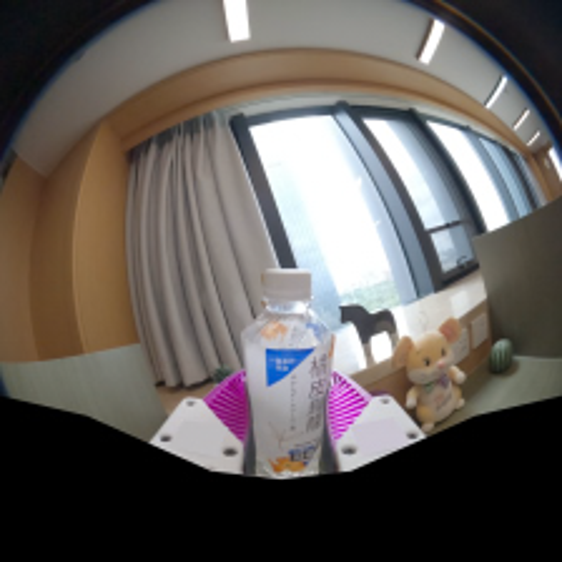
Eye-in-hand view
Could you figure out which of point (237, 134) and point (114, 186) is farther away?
point (237, 134)

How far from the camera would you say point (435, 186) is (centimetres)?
117.1 centimeters

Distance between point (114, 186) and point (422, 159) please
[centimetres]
202.1 centimeters

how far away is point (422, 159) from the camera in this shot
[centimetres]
120.8 centimeters

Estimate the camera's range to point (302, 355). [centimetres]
10.1 centimeters

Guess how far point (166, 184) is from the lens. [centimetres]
83.0 centimeters

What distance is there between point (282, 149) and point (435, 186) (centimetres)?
110.7 centimeters

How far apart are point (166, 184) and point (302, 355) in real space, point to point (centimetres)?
101.8 centimeters

